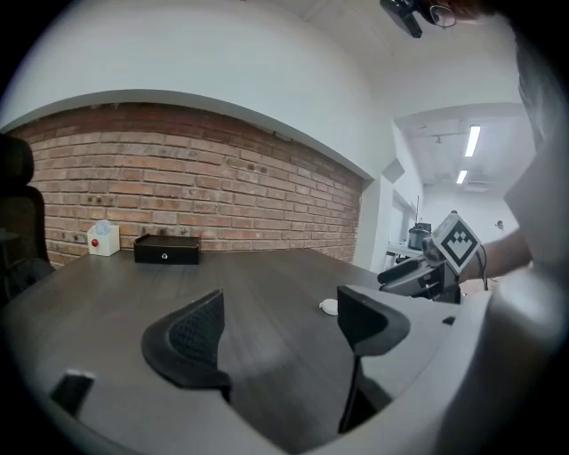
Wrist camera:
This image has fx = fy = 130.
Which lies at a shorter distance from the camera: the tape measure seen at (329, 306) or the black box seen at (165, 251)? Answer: The tape measure
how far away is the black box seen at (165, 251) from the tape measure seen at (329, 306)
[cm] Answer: 54.4 cm
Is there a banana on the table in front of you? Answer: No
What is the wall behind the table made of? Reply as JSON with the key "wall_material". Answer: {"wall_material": "brick"}
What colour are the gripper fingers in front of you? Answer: Black
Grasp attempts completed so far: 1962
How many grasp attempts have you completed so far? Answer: I have completed 1962 grasp attempts so far.
